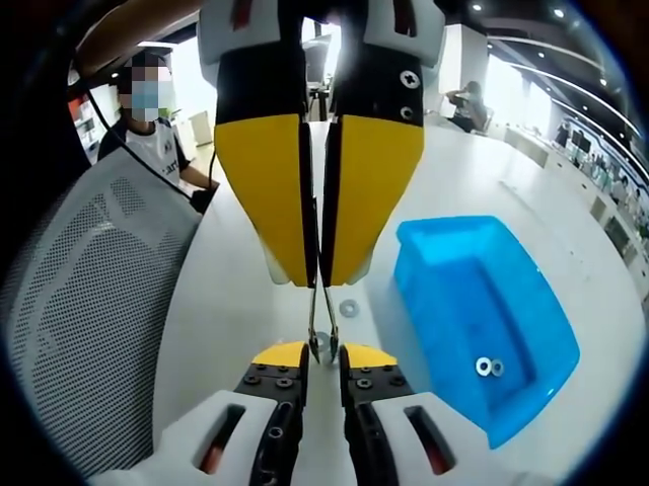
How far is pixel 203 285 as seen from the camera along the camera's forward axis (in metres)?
0.182

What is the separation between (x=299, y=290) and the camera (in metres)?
0.179

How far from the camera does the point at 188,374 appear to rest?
0.119 metres

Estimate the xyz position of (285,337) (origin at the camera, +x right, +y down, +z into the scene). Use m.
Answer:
(-0.031, 0.067, 0.148)

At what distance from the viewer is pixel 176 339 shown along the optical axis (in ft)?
0.455

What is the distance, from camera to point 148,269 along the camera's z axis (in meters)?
0.173

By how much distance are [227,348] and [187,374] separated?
0.143 ft

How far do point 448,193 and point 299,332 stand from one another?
294mm

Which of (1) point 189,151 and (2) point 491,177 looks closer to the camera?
(2) point 491,177

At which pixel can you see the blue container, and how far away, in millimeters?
(462,274), 177 millimeters

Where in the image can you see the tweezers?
[333,321]

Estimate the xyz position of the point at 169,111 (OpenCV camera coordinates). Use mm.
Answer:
(-2796, -2428, 2453)

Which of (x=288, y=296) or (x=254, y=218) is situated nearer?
(x=254, y=218)

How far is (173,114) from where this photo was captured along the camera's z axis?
99.29 inches

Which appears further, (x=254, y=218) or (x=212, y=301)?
(x=212, y=301)

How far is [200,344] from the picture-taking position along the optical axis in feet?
0.454

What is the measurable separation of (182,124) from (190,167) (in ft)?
8.791

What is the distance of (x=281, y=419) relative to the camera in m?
0.048

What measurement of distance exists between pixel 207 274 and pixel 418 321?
19.5 cm
